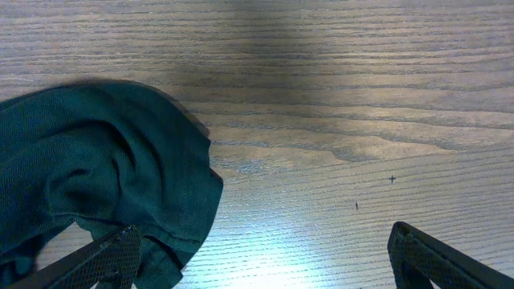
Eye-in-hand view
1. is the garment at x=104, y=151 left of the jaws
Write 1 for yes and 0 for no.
1
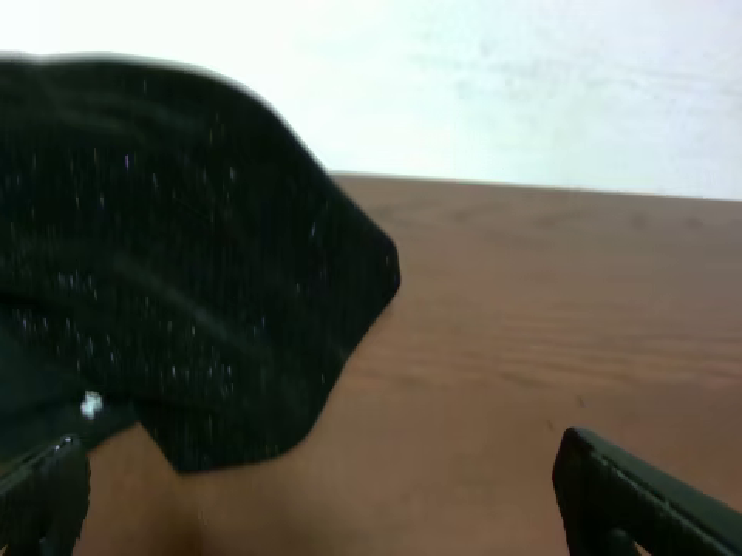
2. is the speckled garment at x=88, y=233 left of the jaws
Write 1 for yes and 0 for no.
1
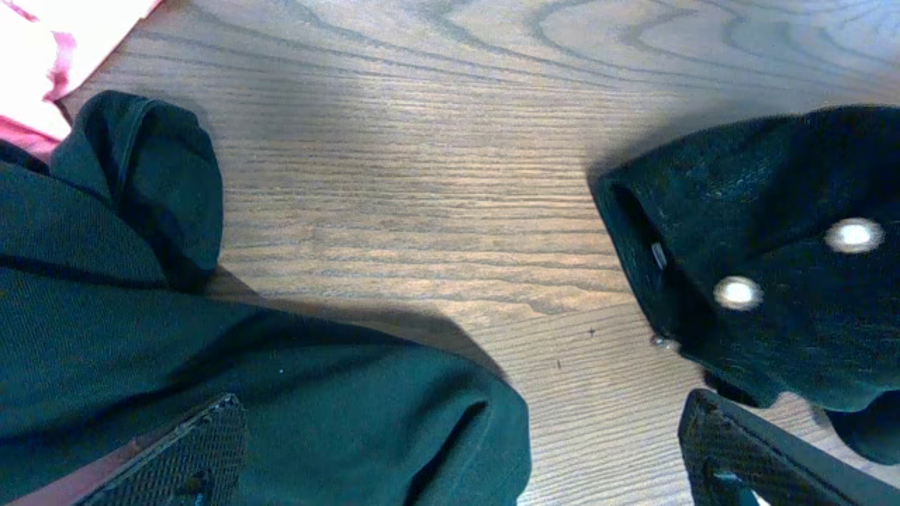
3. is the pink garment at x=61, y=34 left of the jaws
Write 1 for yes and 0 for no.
1
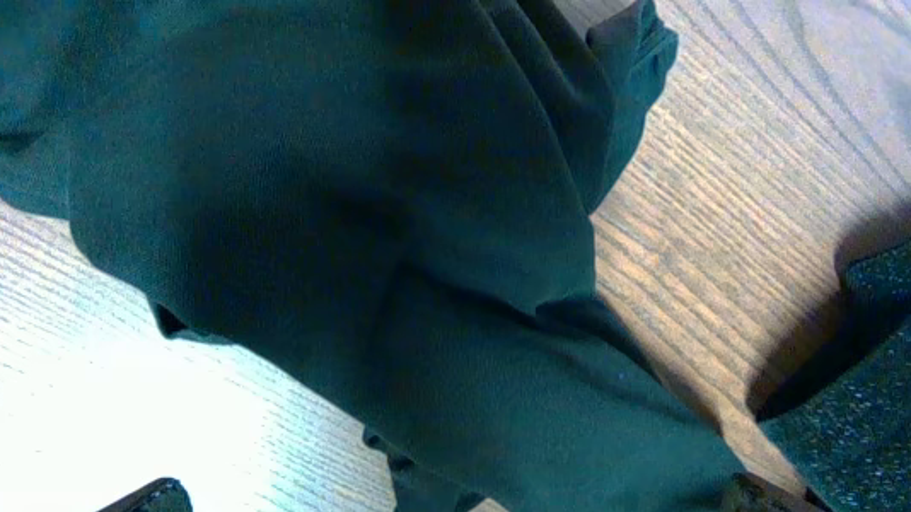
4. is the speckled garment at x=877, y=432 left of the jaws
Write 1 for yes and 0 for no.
0
